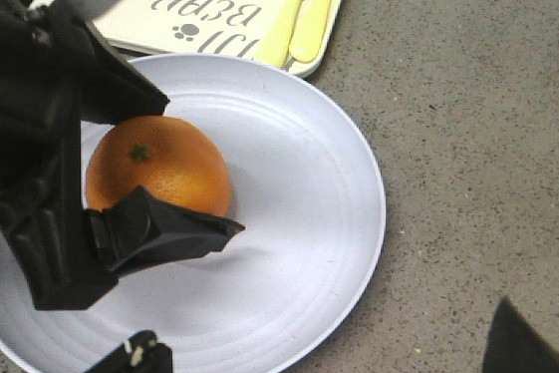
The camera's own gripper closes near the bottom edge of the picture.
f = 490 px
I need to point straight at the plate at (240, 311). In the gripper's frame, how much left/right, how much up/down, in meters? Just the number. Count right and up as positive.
(-0.046, -0.068)

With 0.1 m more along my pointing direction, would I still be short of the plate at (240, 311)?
yes

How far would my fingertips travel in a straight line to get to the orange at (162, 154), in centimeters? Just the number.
16.7

